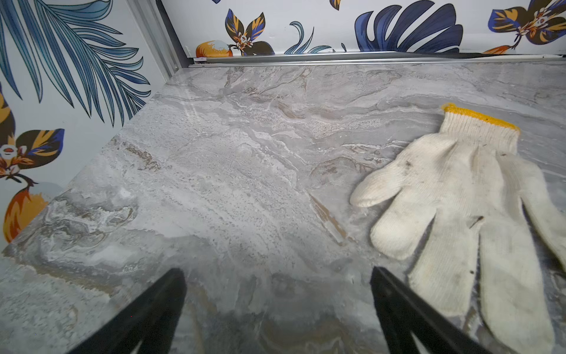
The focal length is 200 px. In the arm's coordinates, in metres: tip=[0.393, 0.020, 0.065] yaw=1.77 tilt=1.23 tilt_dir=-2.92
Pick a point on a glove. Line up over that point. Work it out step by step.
Glove: pixel (459, 198)
Where the gripper would land: (284, 306)
Gap right in the image: about 0.149 m
Gap up in the image: about 0.067 m
Image right, in the arm's axes = (cos(yaw), sin(yaw)) = (cos(1.77), sin(1.77)) = (-0.198, 0.980)
Image up, in the arm's axes = (-sin(yaw), cos(yaw)) = (-0.980, -0.198)
Move = gap right * image right + gap up * image up = 0.149 * (-0.198, 0.980) + 0.067 * (-0.980, -0.198) = (-0.095, 0.133) m
Target = tip + move = (0.393, 0.020) + (-0.095, 0.133) = (0.298, 0.153) m
Distance to move = sqrt((-0.095)^2 + 0.133^2) = 0.163 m
Already lined up (within 0.02 m)? 0.163 >= 0.02, so no
